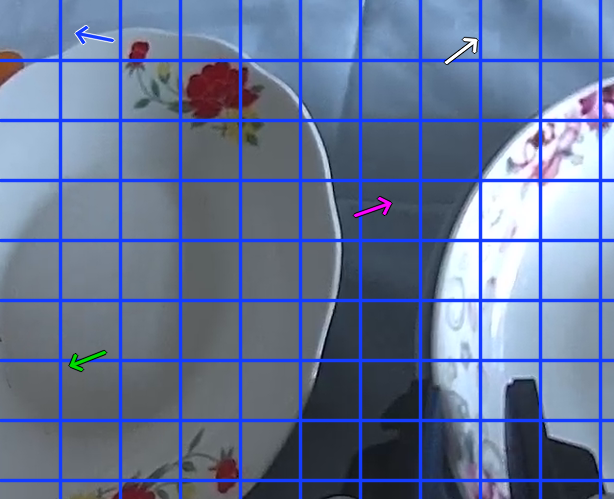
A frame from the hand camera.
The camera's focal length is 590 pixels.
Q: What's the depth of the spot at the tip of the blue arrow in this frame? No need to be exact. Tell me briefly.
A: Somewhere near 10 inches.
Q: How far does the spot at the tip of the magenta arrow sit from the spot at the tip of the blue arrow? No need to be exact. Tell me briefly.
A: About 7 inches, straight-line.
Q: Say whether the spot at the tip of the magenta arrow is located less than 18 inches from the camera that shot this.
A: yep
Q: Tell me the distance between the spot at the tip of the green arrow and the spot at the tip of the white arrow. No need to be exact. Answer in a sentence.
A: My estimate is 7 inches.
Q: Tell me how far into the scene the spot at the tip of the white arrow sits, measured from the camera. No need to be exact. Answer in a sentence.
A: The depth is 8 inches.
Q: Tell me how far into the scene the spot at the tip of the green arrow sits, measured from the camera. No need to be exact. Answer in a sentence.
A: I'd estimate 7 inches.
